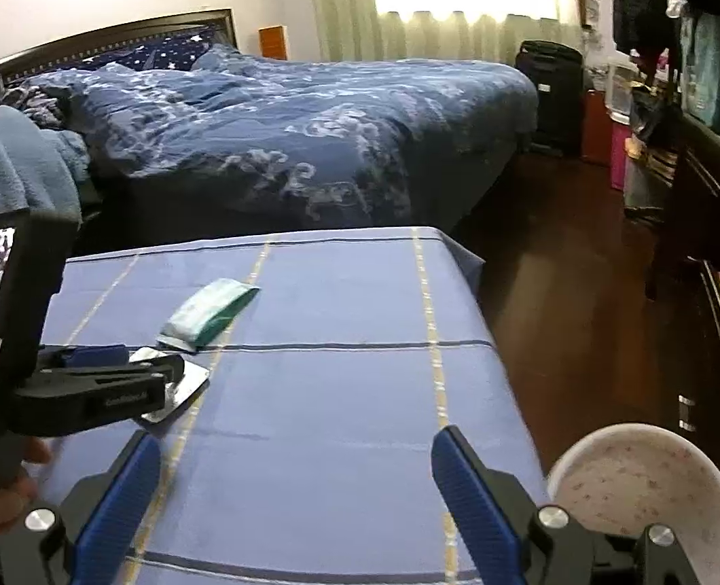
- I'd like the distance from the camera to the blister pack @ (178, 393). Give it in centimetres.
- 25.3 centimetres
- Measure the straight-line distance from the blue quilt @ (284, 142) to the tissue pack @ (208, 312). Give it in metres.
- 0.374 metres
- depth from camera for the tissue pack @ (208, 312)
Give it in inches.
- 12.4 inches
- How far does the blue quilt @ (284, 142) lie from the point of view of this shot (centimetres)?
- 59.8 centimetres
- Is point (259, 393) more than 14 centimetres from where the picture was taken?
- yes
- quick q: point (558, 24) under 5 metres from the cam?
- yes
